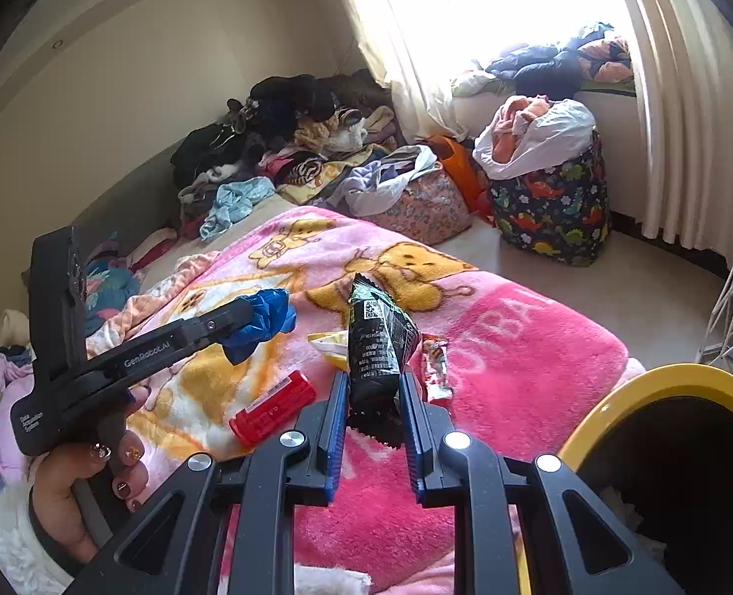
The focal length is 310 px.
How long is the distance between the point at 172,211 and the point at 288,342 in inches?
79.51

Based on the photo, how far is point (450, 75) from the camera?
1.33m

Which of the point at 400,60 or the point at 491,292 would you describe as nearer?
the point at 491,292

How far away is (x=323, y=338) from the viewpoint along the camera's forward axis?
12.47 inches

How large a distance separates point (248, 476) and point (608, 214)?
136.4 centimetres

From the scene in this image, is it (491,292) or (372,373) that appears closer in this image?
(372,373)

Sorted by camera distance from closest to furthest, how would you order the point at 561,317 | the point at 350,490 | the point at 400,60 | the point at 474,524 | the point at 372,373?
the point at 474,524
the point at 372,373
the point at 350,490
the point at 561,317
the point at 400,60

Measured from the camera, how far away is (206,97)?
5.666 feet

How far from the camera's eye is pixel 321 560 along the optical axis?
0.515ft

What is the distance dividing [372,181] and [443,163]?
384 mm

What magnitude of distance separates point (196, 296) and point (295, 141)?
121.8cm

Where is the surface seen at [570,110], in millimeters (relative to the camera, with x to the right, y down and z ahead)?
(694, -655, 718)

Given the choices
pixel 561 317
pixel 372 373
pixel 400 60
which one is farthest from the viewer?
pixel 400 60

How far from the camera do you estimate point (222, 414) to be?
0.30 m

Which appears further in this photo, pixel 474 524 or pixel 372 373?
pixel 372 373

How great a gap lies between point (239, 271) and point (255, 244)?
148 mm

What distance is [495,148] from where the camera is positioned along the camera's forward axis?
0.94 meters

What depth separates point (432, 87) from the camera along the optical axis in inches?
52.05

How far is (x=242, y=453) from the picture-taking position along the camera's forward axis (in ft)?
0.83

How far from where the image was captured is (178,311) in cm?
63.0

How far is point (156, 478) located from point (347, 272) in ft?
1.30

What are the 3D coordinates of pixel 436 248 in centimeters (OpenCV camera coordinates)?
(33.2, -23.6, 141.2)

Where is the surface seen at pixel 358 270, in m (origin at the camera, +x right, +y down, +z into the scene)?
(-0.012, -0.040, 0.445)
